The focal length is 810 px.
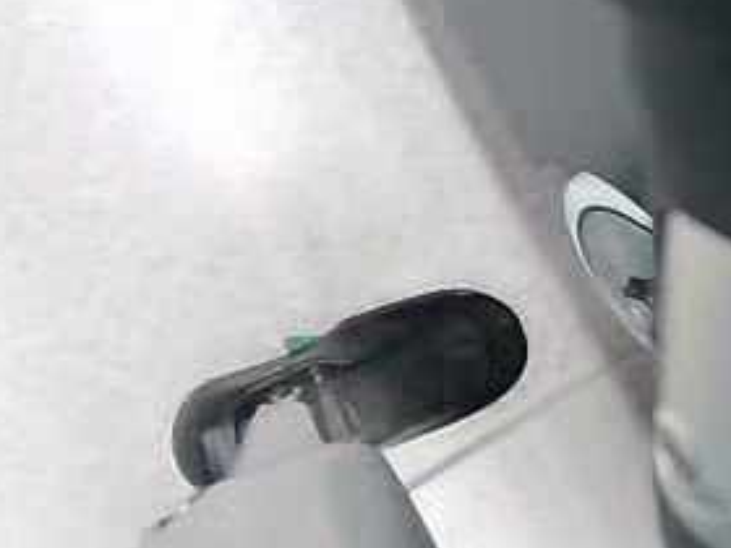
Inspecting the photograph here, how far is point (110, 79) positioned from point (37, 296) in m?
0.126

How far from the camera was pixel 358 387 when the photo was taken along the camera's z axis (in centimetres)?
40.9

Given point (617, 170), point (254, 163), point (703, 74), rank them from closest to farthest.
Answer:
1. point (703, 74)
2. point (617, 170)
3. point (254, 163)

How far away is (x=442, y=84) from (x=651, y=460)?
245 millimetres

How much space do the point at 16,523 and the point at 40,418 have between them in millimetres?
52

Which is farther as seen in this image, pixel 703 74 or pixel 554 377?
pixel 554 377

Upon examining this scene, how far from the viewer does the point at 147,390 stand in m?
0.443

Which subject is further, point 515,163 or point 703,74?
point 515,163

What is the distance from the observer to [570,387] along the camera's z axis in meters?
0.467

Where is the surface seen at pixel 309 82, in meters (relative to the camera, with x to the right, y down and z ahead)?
(-0.033, -0.112, 0.467)

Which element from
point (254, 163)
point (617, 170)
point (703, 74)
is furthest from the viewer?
point (254, 163)

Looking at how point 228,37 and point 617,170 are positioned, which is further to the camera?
point 228,37

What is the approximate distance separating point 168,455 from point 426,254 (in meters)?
0.176

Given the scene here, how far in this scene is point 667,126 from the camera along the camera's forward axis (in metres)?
0.072

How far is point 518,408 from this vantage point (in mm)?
461

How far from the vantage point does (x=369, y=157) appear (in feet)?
1.532

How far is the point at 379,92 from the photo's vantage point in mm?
471

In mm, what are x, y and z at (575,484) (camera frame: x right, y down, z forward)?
(116, 115, 461)

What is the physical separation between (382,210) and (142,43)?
0.168 m

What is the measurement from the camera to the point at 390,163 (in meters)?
0.468

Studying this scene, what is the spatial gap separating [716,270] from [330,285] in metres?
0.383

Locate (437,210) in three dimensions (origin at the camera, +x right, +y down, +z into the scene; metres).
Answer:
(0.041, -0.038, 0.469)

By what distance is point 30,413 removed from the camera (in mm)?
436
